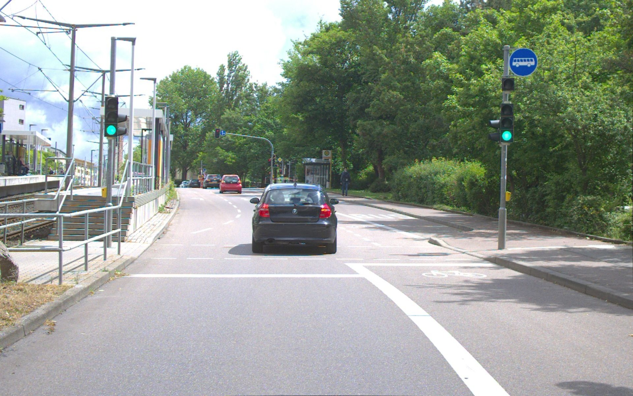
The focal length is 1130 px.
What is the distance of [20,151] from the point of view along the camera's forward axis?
253 feet

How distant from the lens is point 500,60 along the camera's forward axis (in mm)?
35885

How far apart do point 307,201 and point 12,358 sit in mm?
12875

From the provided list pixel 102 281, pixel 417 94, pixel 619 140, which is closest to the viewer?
pixel 102 281

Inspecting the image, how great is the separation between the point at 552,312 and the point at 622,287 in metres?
2.29

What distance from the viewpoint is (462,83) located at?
129 feet

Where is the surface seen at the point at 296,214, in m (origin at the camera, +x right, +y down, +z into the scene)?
(-0.33, 0.39, 21.56)

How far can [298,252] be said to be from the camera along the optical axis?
76.6 ft

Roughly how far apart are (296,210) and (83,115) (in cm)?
4322

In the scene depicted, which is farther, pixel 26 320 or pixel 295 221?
pixel 295 221

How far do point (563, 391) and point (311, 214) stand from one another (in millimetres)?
13544

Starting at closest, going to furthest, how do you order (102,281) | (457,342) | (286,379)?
(286,379)
(457,342)
(102,281)

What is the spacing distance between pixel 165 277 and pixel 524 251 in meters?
8.81

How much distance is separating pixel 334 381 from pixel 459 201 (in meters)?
43.9

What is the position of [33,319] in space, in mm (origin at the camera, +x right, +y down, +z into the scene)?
(-2768, 1229, 11133)

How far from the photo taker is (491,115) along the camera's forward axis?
34.2m

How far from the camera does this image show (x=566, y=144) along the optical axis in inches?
1283

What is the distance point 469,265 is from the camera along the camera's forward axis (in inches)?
797

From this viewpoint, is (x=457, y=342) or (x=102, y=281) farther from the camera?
(x=102, y=281)

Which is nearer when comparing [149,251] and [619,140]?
[149,251]

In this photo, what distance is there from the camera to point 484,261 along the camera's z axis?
2113cm

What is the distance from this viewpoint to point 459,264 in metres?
20.1

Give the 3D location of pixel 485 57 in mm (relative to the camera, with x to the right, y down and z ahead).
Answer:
(5433, -4295, 35831)
